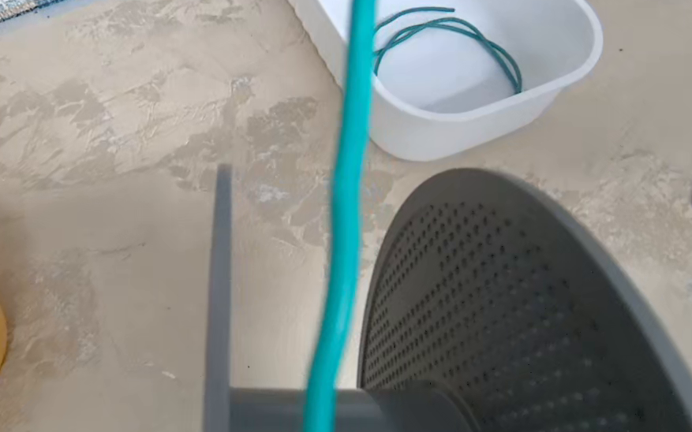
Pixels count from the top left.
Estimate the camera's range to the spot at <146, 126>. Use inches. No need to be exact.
16 in.
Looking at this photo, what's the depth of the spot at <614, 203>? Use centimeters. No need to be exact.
42 cm.
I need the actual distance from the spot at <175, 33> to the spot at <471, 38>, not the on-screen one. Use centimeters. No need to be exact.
25 cm.
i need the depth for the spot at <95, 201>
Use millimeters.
360 mm.
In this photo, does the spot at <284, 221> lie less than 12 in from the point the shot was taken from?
No.
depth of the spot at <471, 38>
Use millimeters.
476 mm.
